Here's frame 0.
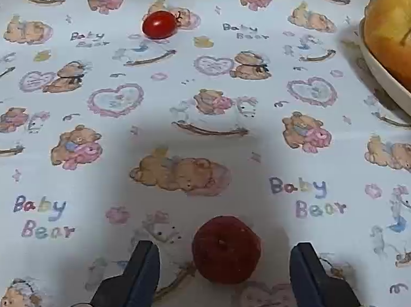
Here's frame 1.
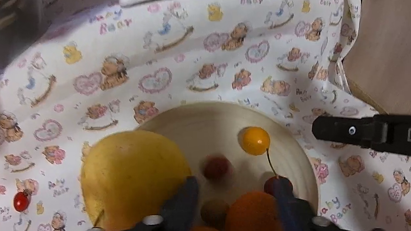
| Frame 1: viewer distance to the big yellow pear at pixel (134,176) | 99 mm. |
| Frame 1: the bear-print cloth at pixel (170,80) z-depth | 206 mm. |
